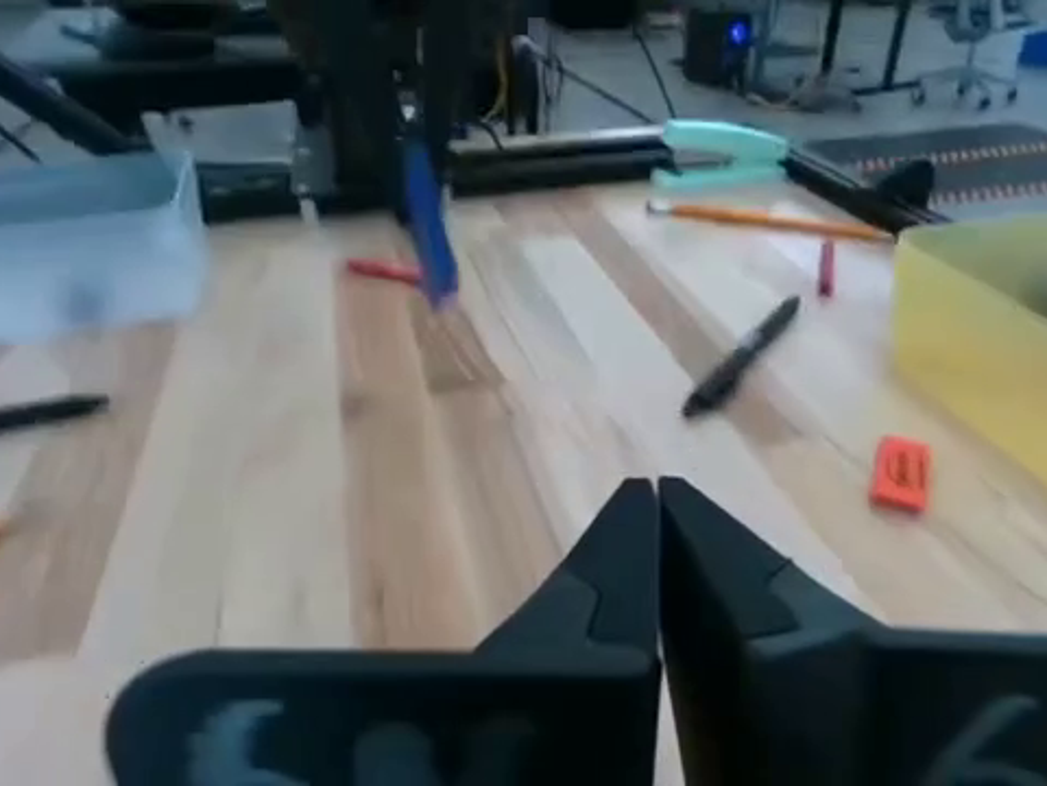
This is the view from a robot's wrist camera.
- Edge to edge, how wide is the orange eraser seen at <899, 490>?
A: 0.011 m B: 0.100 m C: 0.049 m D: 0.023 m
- D
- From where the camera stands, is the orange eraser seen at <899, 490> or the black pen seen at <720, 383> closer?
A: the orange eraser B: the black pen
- A
